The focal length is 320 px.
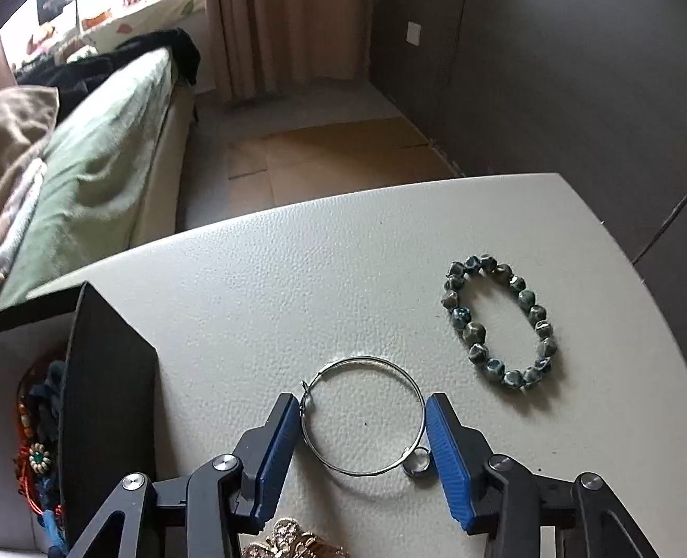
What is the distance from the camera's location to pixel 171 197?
0.68 meters

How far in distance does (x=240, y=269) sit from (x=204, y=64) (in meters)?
1.42

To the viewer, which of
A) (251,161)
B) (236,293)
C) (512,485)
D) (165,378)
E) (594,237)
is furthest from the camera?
(251,161)

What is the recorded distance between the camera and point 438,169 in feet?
3.11

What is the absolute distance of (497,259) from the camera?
16.4cm

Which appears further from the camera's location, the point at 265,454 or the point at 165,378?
the point at 165,378

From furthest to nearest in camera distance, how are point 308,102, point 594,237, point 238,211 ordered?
point 308,102
point 238,211
point 594,237

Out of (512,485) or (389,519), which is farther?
(389,519)

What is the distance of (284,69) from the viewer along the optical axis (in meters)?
1.19

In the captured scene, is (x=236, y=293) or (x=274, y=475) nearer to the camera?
(x=274, y=475)

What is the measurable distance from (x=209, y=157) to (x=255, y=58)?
0.51 meters

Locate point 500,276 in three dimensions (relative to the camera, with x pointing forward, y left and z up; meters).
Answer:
(0.153, -0.081, 0.003)

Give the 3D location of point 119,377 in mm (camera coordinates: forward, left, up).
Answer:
(98, 87, -35)

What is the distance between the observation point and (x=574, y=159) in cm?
49.3

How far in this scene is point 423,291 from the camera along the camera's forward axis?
154 millimetres

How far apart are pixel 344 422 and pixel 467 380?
5.6cm

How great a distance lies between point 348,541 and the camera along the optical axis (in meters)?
0.09

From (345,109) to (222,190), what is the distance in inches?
24.75

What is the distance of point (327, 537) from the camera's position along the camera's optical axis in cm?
9.1

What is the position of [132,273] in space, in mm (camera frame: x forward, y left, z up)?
(164, 127, 7)

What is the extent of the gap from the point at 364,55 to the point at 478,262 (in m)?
1.51

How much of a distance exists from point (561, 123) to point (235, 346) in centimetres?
70.8

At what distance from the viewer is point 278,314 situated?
147 mm
